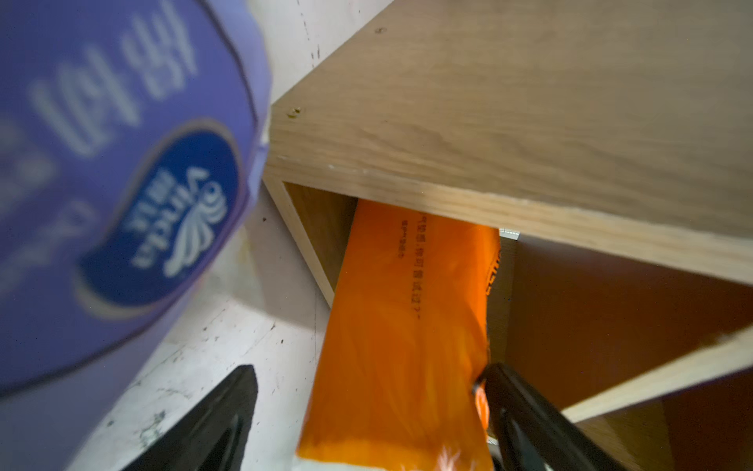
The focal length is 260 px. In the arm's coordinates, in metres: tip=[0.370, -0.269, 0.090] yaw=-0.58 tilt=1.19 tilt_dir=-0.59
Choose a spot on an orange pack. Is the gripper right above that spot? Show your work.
Orange pack: at (393, 416)
Where the gripper would land: (372, 378)
Gap right in the picture ~ -0.008 m (as if seen from straight overhead; perspective puts the point's pixel right of the landing spot)
Gap up in the picture ~ 0.000 m
Picture right, in the arm's axes = (cos(yaw), sin(yaw)) = (cos(-0.58), sin(-0.58)) = (0.836, -0.548)
Picture up, in the arm's axes = (-sin(yaw), cos(yaw)) = (0.548, 0.836)
Move = gap right * picture right + gap up * picture up = -0.008 * (0.836, -0.548) + 0.000 * (0.548, 0.836) = (-0.007, 0.004) m
Target = tip + move = (0.370, -0.269) + (-0.007, 0.004) = (0.363, -0.265) m
Length of the move = sqrt((-0.007)**2 + 0.004**2) = 0.008 m
Lined up (within 0.02 m)? 0.008 < 0.02, so yes
